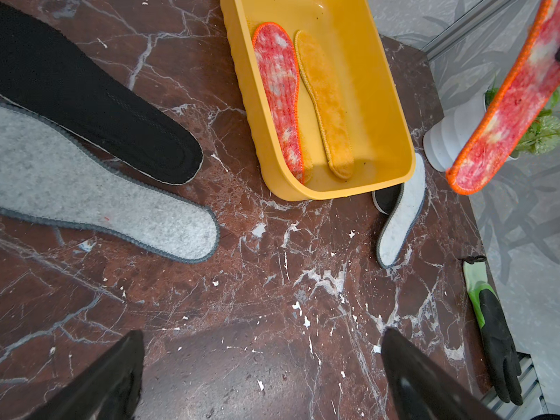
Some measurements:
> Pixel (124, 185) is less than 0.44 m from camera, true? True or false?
true
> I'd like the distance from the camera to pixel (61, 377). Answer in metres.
0.175 m
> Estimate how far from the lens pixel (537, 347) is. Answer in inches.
22.0 in
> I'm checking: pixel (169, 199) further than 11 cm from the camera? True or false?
true
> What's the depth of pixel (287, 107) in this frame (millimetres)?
321 mm
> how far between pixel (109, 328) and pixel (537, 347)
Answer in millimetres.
821 mm
